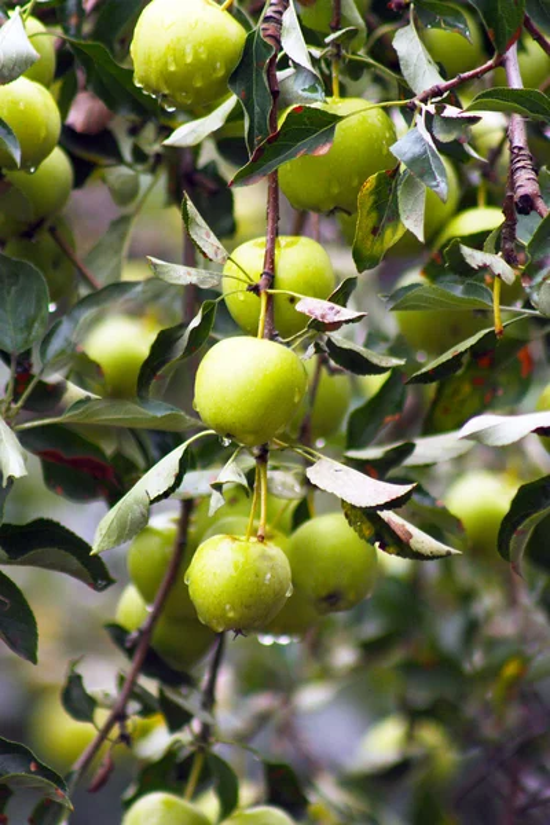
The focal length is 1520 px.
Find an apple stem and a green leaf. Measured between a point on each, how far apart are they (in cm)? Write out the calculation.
Apple stem: pixel (497, 305), depth ≈ 74.6 cm
Green leaf: pixel (253, 87), depth ≈ 74.3 cm
Gap in the image plane ≈ 16.0 cm
Depth gap = 74.6 − 74.3 = 0.3 cm
Straight-line distance = √(gap in the image plane² + depth gap²) = √(16.0² + 0.3²) = 16.0 cm
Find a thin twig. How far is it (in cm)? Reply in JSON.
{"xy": [140, 649], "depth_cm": 91.3}
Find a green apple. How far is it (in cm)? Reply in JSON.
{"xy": [341, 158], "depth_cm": 77.0}
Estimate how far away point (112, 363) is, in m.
0.972
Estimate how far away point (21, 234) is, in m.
0.905
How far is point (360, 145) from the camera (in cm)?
77.0
